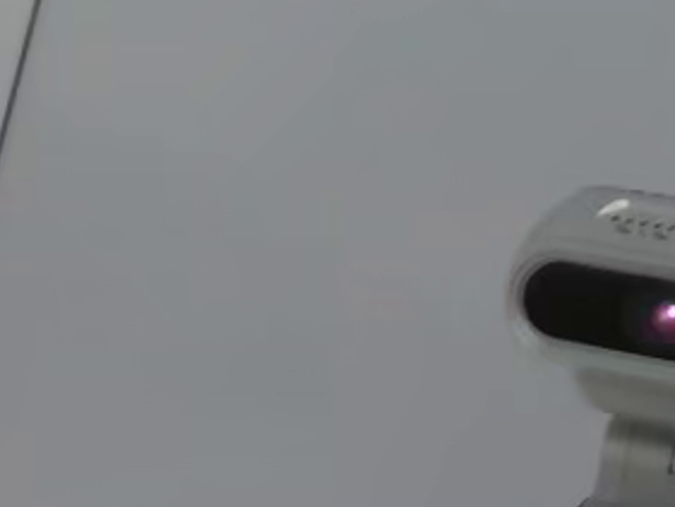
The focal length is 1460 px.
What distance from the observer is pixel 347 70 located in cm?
75.2

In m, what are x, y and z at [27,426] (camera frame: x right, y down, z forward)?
(-0.161, 0.091, 0.783)

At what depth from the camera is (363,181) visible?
0.754 m

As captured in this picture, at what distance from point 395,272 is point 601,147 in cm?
12.4

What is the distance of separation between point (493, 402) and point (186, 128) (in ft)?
0.695

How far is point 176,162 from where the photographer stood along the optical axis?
2.510 ft

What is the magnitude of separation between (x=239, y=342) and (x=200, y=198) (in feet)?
0.253

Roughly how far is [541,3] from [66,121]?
0.250 meters

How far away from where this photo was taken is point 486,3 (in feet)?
2.439

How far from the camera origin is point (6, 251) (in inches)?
30.67

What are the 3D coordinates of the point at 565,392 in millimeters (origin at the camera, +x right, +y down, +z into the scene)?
(118, 72, 748)

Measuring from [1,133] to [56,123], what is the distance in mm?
29

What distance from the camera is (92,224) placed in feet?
2.534

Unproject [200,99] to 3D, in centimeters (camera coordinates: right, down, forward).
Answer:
(-6.9, -7.8, 76.2)

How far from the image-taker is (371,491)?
0.762 meters

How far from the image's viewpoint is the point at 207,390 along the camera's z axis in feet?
2.525

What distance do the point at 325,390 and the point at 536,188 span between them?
0.152 m

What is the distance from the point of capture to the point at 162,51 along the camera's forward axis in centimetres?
76.3
